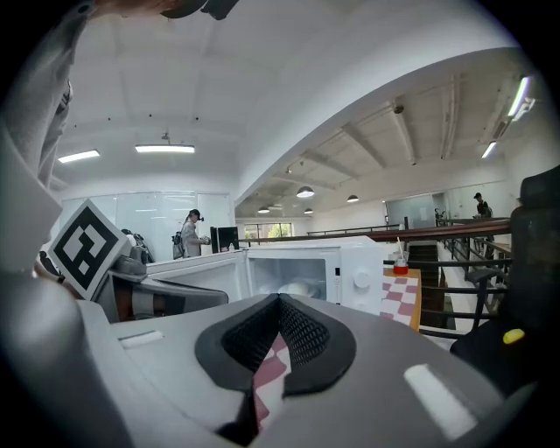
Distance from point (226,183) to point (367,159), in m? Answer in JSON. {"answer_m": 4.806}
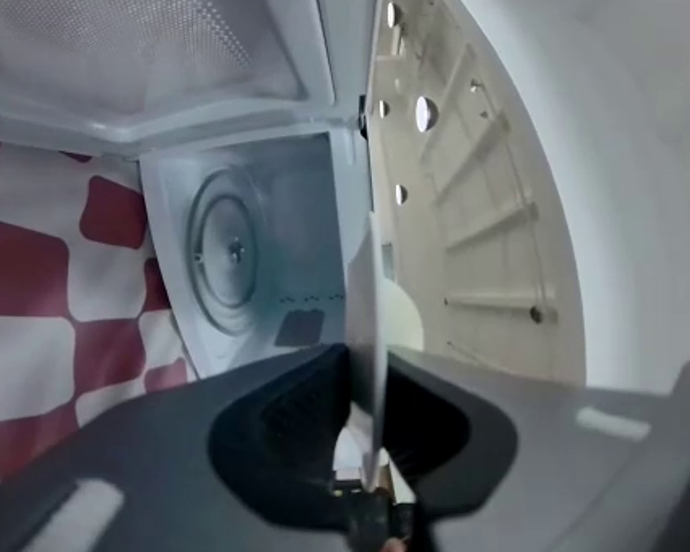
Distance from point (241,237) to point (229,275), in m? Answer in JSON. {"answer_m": 0.072}
